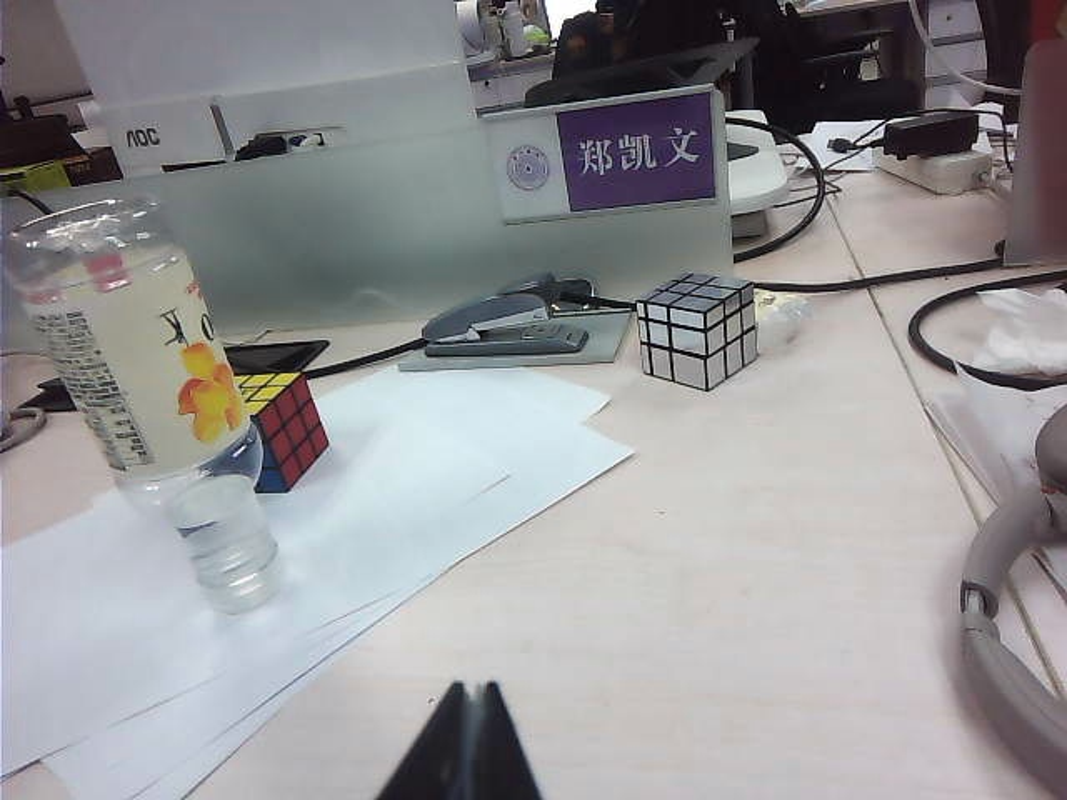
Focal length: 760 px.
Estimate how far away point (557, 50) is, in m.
2.843
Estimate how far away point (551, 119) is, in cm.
60.0
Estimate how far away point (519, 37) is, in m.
3.501
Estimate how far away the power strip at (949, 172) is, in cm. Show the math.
Actual span ≈ 11.6 cm
Edge pixels: (885, 171), (990, 173)
Span in pixels = √((990 - 885)² + (173 - 171)²) = 105 px
Distance from the camera = focal length × actual span / span in pixels = 760 × 11.6 / 105 = 84.0 cm
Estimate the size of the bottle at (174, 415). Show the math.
Actual span ≈ 20.3 cm
Edge pixels: (68, 210), (269, 597)
Span in pixels = √((269 - 68)² + (597 - 210)²) = 436 px
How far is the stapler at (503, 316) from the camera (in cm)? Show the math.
Actual span ≈ 5.1 cm
Edge pixels: (502, 289), (506, 354)
Span in pixels = √((506 - 502)² + (354 - 289)²) = 65 px
Distance from the camera = focal length × actual span / span in pixels = 760 × 5.1 / 65 = 59.6 cm
